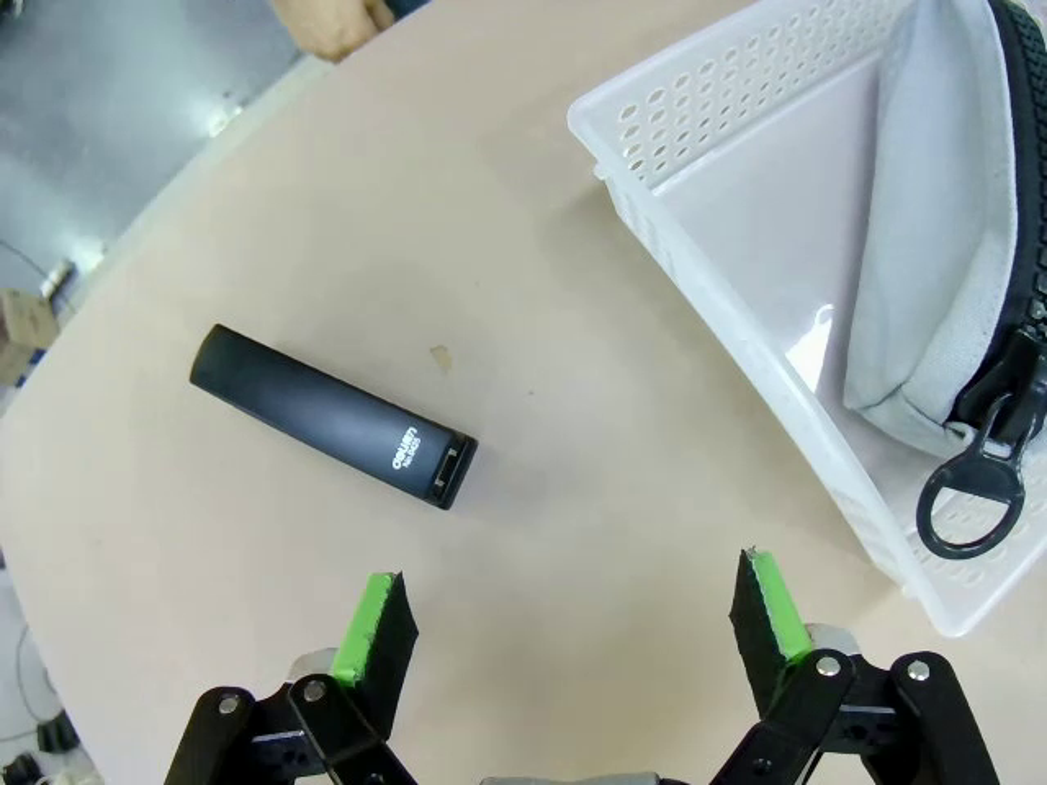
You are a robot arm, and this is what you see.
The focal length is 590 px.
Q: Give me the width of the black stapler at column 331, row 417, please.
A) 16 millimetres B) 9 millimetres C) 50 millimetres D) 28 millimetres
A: D
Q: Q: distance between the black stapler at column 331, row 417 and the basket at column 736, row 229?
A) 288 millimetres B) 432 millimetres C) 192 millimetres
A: C
